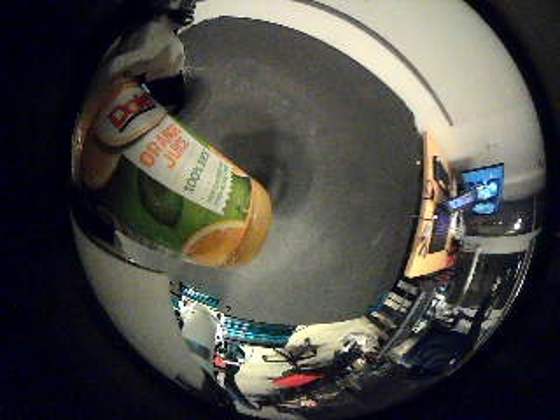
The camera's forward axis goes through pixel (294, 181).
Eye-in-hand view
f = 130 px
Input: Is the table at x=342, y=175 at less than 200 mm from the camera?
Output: No
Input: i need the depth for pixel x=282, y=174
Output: About 258 mm
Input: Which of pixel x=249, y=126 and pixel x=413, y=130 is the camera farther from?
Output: Pixel x=413, y=130
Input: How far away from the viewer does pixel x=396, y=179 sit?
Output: About 332 mm
